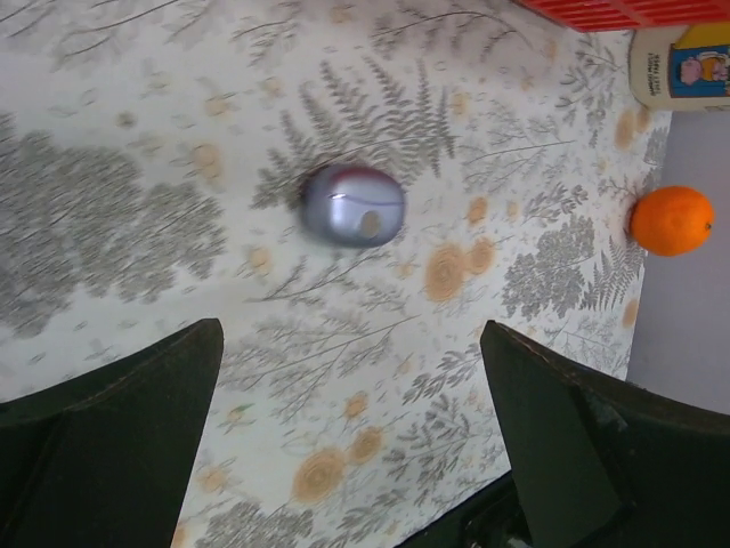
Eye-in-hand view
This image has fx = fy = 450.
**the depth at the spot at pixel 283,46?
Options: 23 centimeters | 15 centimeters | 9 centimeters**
23 centimeters

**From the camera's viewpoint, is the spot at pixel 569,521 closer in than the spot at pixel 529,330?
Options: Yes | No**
Yes

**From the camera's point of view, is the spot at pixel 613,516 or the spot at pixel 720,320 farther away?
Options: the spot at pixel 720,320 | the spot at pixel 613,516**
the spot at pixel 720,320

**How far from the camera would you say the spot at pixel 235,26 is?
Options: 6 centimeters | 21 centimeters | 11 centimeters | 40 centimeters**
21 centimeters

